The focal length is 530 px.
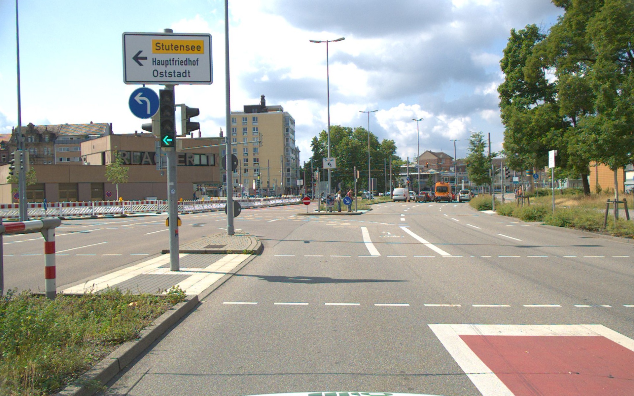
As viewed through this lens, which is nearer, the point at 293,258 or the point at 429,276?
the point at 429,276

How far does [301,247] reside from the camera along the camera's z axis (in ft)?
51.6

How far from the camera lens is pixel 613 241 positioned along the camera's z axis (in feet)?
55.5

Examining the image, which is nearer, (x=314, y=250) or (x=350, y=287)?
(x=350, y=287)

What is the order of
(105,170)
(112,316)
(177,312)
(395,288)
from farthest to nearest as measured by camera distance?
(105,170)
(395,288)
(177,312)
(112,316)

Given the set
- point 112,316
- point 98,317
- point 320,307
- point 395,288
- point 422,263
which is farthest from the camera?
point 422,263

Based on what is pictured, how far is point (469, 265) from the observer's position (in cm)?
1165

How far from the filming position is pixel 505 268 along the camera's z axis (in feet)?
36.6

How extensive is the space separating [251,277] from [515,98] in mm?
45431

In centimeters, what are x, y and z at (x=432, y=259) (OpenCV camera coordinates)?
(264, 148, 1270)

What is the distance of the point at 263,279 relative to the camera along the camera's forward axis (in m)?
9.85

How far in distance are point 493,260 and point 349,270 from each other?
12.4 ft

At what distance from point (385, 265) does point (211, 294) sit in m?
4.65

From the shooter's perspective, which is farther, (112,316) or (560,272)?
(560,272)

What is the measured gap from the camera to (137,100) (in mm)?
10396

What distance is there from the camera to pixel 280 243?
16.9 meters

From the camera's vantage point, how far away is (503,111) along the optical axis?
49564 millimetres

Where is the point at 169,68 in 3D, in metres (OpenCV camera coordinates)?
(-2.99, -2.35, 10.44)

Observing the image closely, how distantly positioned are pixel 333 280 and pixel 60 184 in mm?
49811

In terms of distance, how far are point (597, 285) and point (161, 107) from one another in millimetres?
8557

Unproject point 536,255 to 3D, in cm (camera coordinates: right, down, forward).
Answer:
(539, 145, 1341)

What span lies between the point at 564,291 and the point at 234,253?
791 cm

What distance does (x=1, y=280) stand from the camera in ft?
18.6
